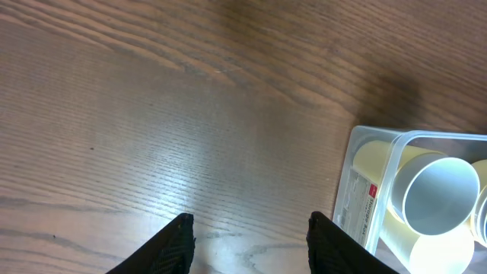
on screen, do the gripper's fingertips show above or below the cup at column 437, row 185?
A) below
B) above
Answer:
A
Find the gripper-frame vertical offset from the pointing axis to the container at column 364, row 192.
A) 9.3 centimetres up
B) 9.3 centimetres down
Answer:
B
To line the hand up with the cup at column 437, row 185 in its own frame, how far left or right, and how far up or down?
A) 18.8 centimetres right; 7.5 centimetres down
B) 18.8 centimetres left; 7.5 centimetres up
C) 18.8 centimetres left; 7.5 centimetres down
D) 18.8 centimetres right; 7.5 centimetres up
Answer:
A
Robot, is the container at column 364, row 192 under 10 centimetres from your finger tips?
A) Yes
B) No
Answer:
B
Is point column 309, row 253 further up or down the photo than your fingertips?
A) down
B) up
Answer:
A
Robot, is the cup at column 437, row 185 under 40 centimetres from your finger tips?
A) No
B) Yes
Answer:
B
